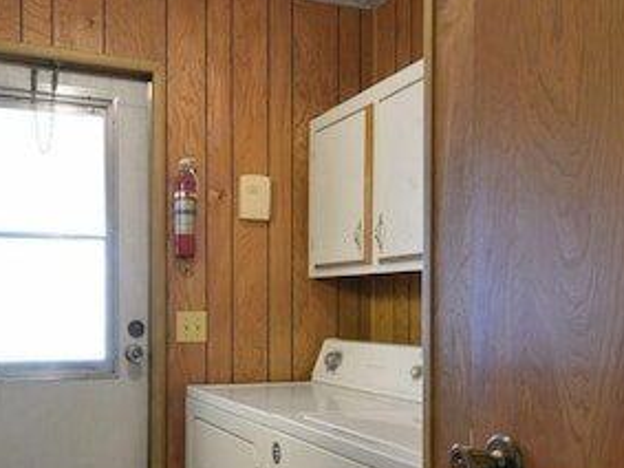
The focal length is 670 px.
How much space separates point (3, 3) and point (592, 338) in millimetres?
2269

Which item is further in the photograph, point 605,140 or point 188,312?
point 188,312

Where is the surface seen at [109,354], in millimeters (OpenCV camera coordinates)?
(-750, 442, 2361)

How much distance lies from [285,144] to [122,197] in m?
0.68

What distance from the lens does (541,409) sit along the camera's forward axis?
2.59 ft

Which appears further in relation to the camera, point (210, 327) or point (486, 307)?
point (210, 327)

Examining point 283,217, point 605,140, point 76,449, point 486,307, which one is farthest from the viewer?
point 283,217

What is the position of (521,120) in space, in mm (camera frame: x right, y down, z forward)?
(246, -130, 866)

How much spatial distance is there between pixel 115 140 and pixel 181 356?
0.83m

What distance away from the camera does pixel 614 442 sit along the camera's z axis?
0.69 meters

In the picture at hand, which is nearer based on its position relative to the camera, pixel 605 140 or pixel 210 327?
pixel 605 140

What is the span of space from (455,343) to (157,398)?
5.48 ft

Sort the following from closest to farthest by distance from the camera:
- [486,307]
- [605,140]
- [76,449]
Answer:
[605,140] → [486,307] → [76,449]

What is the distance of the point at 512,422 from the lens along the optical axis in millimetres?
827

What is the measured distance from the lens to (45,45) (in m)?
2.36

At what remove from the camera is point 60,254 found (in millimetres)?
2342

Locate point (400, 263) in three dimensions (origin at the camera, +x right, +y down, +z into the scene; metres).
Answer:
(0.27, 0.10, 2.17)

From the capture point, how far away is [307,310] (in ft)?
8.82

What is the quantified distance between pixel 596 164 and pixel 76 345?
200cm

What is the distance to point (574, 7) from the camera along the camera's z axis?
81 cm

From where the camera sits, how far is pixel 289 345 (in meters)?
2.63

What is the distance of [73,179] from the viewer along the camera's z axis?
7.88ft

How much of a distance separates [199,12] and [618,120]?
2158mm
